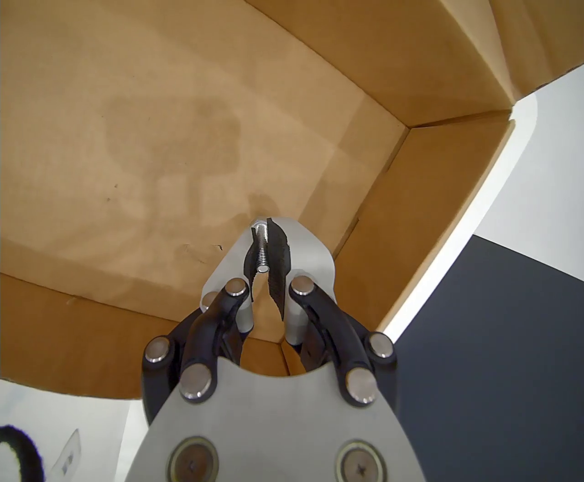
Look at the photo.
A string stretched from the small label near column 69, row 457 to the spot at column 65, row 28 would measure 37.5 cm.
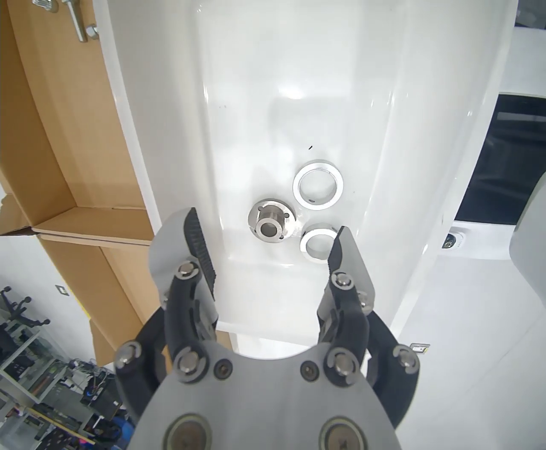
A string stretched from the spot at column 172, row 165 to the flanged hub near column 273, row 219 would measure 10.8 cm.
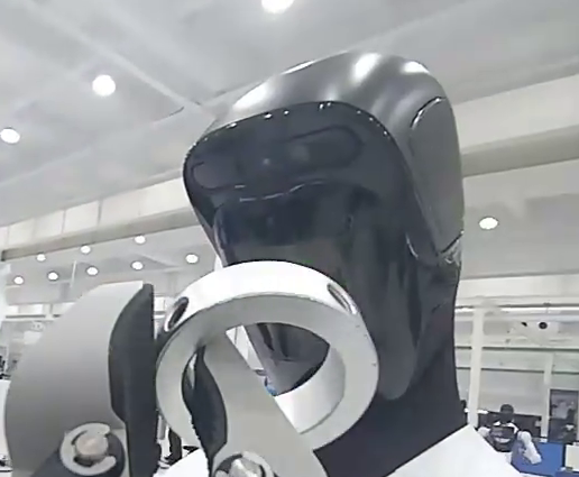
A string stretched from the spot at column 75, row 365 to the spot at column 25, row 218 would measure 813.4 cm.
